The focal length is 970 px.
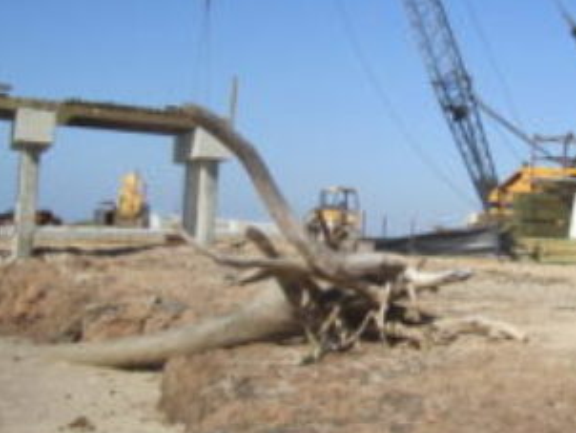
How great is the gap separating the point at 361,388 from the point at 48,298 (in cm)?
726

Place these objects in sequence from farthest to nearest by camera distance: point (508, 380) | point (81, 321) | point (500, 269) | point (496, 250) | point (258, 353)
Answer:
point (496, 250), point (500, 269), point (81, 321), point (258, 353), point (508, 380)

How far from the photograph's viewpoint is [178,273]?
13.6 m

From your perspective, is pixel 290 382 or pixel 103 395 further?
pixel 103 395

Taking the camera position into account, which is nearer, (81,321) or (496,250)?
(81,321)

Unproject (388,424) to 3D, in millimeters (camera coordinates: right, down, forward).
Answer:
(561, 1160, 5431)

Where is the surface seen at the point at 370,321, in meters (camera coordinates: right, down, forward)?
(0.77, 0.97, 8.98)

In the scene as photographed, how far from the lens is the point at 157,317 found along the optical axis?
36.4 ft

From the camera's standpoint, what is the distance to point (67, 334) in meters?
12.0

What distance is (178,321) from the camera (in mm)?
10820

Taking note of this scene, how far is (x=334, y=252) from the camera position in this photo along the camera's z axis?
898 centimetres

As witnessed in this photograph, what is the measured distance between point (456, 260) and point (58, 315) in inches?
445

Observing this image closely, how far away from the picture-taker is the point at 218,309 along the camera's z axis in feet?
34.9

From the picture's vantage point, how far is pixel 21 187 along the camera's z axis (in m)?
20.6

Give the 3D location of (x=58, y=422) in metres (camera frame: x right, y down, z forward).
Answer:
(-1.81, 1.64, 8.07)

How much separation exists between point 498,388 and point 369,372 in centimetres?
112

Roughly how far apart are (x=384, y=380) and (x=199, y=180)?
15.5 meters

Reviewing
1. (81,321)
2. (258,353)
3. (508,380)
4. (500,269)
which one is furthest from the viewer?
(500,269)

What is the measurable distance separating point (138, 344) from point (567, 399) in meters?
5.65

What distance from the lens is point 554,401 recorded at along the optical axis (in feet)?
18.6

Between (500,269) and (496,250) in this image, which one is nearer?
(500,269)

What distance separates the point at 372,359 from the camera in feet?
24.9

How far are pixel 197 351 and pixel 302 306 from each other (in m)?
1.43
